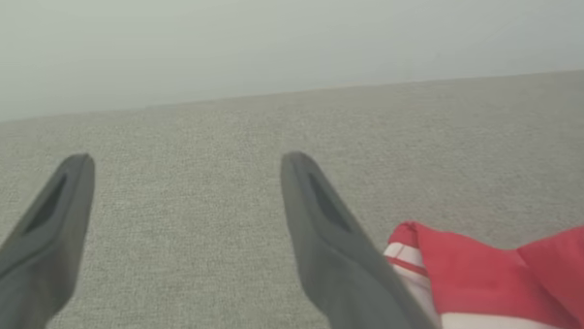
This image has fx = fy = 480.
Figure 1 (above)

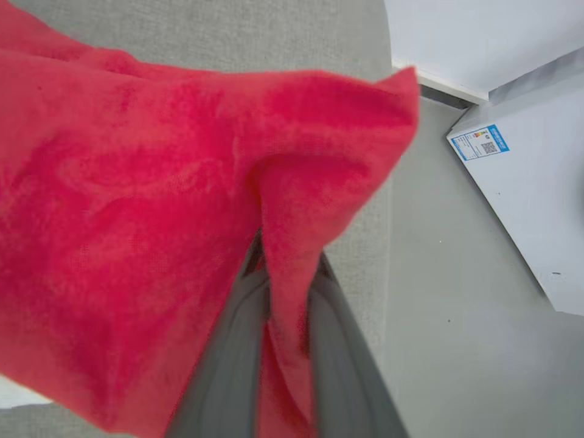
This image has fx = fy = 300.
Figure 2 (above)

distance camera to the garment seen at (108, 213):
12.9 cm
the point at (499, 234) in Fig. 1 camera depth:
30.6 cm
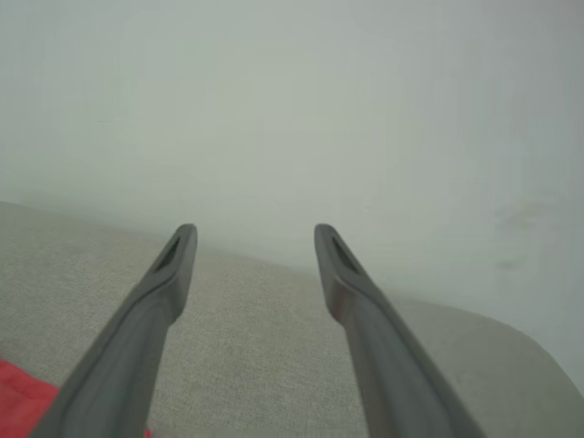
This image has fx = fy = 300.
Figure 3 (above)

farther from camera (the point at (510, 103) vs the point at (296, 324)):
the point at (510, 103)
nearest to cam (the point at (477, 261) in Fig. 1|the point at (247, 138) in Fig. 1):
the point at (477, 261) in Fig. 1
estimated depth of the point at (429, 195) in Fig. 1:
33.7 cm
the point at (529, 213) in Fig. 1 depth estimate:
32.1 cm
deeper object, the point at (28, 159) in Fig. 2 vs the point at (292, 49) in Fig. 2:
the point at (292, 49) in Fig. 2
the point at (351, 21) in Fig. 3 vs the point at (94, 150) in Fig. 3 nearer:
the point at (351, 21) in Fig. 3
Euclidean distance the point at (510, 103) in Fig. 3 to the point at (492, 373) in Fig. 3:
39.2 cm
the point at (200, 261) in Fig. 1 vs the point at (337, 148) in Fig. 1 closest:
the point at (200, 261) in Fig. 1
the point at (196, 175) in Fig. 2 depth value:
13.4 cm
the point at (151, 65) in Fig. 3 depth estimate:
54.1 cm
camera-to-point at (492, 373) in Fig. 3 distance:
37.2 cm
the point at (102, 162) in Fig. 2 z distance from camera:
12.7 cm
